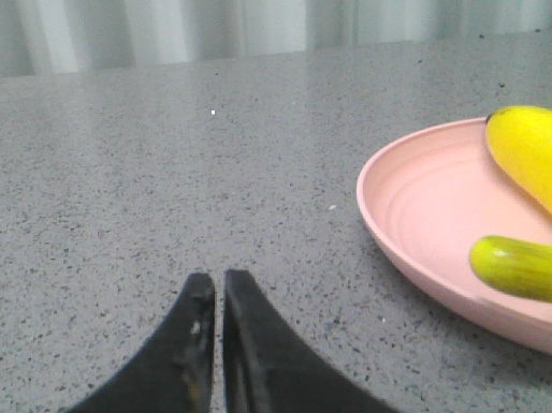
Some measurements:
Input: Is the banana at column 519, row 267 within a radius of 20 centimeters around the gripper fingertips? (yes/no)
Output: yes
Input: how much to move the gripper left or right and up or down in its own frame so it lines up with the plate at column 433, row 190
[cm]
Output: Shift 12.4 centimeters right and 3.5 centimeters down.
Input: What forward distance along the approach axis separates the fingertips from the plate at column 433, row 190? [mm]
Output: 176 millimeters more.
